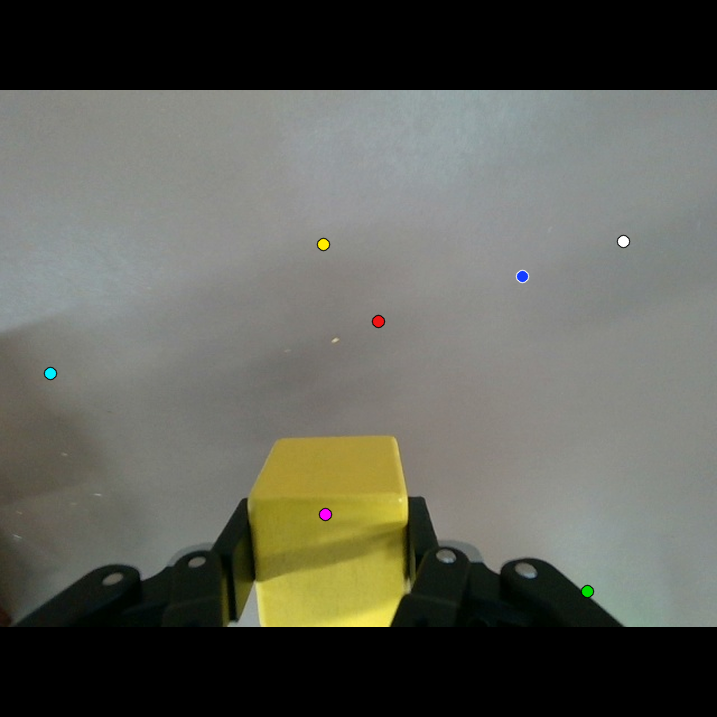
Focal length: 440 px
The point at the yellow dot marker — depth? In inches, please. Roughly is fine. approximately 14 inches
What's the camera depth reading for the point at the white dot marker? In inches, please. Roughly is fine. approximately 14 inches
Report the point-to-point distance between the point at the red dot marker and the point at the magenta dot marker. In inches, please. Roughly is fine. approximately 11 inches
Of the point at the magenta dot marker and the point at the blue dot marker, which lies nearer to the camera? the point at the magenta dot marker
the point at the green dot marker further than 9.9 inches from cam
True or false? true
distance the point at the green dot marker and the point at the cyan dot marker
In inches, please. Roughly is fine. approximately 24 inches
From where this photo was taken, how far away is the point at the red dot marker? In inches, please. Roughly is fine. approximately 15 inches
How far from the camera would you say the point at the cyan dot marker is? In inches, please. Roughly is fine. approximately 16 inches
